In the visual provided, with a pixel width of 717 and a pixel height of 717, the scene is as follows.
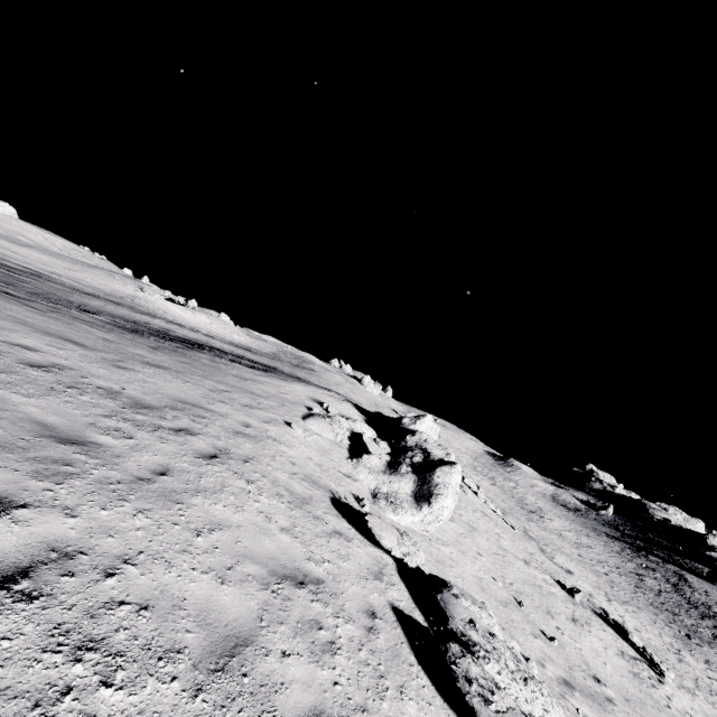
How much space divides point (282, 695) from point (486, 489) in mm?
53483

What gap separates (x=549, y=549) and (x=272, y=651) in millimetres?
37619

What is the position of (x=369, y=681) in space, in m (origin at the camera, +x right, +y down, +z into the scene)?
(0.13, 4.06, 4.50)

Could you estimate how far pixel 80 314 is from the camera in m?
15.0

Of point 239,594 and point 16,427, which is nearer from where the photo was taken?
point 239,594

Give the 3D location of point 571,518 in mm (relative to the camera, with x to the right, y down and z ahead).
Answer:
(39774, 29752, 66812)

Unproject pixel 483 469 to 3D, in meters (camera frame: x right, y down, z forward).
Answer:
(23.80, 21.24, 68.31)

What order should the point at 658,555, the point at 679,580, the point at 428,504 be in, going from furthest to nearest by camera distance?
1. the point at 658,555
2. the point at 679,580
3. the point at 428,504

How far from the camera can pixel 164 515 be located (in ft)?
16.4

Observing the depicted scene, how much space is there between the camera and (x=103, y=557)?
154 inches

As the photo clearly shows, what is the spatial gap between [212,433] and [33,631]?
18.5 ft

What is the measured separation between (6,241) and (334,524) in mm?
47570

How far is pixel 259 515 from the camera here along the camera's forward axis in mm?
6395

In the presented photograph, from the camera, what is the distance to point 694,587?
49.2 m

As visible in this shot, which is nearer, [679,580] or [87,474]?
[87,474]

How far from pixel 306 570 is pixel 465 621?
3353mm

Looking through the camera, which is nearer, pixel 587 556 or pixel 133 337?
pixel 133 337

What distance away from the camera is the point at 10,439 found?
494 centimetres

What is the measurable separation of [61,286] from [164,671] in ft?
105

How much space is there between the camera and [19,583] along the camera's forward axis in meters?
3.24

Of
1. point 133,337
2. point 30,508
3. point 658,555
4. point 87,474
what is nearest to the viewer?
point 30,508

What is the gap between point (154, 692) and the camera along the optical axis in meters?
3.06

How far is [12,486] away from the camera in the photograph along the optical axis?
4156mm
